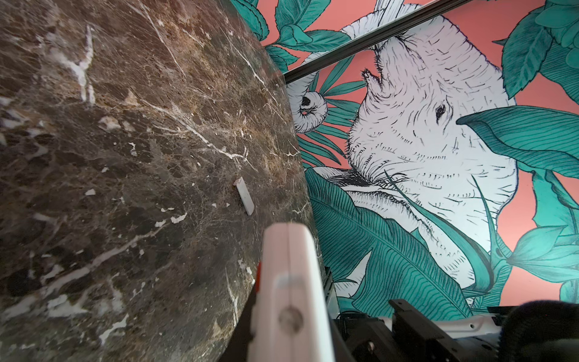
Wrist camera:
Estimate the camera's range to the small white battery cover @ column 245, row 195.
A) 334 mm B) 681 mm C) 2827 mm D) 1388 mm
A) 334 mm
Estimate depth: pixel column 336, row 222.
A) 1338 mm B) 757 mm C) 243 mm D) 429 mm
B) 757 mm
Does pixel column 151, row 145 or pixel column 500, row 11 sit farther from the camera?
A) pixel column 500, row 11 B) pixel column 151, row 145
A) pixel column 500, row 11
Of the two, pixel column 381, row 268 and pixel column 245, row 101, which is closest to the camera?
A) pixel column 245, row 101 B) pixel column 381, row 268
A) pixel column 245, row 101
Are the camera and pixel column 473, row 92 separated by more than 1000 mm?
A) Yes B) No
B) No
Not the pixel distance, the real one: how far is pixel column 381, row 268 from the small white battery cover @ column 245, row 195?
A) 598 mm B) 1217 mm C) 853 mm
A) 598 mm
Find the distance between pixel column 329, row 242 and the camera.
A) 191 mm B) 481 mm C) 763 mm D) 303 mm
C) 763 mm
